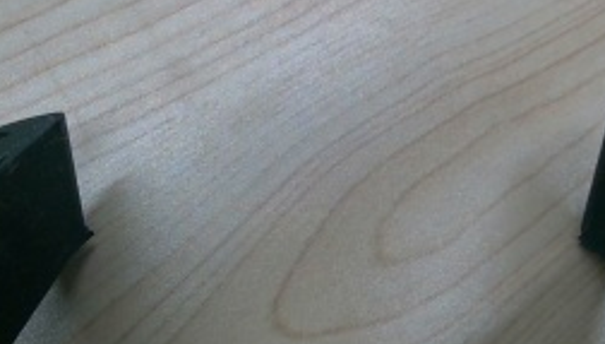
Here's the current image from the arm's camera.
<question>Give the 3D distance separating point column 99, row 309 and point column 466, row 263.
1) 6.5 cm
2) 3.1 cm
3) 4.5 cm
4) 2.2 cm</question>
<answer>1) 6.5 cm</answer>
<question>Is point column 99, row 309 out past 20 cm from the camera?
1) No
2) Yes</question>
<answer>1) No</answer>
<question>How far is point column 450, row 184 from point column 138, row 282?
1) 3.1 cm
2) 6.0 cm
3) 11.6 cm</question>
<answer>2) 6.0 cm</answer>
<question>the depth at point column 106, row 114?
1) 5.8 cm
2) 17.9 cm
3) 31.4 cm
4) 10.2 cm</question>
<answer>4) 10.2 cm</answer>
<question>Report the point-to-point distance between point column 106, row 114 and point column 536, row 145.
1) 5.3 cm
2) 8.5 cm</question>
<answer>2) 8.5 cm</answer>
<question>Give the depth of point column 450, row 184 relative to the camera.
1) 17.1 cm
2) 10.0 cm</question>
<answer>2) 10.0 cm</answer>
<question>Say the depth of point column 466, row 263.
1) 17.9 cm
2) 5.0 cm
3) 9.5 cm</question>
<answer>3) 9.5 cm</answer>
